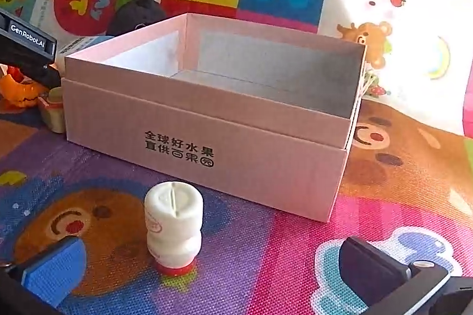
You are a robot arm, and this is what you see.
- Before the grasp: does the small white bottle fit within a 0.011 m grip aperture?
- No
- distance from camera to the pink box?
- Roughly 0.230 m
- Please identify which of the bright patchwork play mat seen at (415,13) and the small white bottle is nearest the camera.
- The small white bottle
